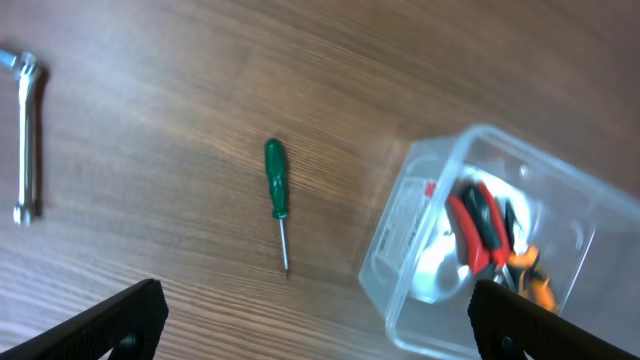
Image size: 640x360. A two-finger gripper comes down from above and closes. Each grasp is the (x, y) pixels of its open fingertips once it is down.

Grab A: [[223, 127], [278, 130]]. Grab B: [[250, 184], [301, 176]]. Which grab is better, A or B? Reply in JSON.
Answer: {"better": "B", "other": "slips"}

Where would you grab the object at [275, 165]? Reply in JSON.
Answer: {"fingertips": [[254, 182], [297, 178]]}

